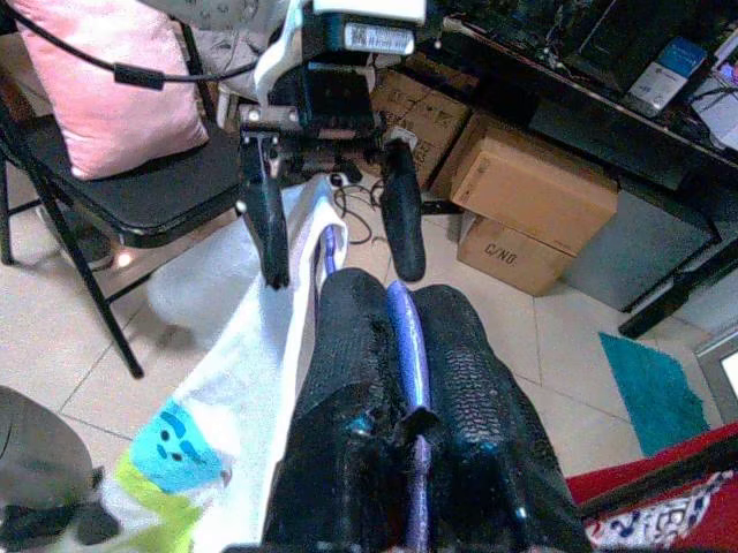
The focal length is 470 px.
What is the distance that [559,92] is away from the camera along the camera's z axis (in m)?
1.186

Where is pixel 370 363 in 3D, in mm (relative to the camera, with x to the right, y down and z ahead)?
(0, 13, 66)

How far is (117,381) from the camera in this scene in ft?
3.173

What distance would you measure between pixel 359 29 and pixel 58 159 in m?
0.895

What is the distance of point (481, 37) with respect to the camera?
1155mm

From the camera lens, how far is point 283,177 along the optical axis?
9.50 inches

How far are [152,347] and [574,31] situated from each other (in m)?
1.273

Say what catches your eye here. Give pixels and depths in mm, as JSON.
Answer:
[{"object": "chair", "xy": [137, 196], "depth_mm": 858}]

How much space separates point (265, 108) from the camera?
0.714 feet

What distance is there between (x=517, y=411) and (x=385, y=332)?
0.022 m

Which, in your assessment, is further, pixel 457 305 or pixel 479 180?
pixel 479 180

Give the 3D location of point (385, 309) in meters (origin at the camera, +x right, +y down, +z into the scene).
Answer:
(0.003, 0.006, 0.077)

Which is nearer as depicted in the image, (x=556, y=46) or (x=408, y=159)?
(x=408, y=159)

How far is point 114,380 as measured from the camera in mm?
968

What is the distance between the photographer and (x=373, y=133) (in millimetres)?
231

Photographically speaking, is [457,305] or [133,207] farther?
[133,207]

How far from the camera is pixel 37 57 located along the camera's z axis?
755 millimetres

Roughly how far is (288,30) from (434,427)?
19.1 cm
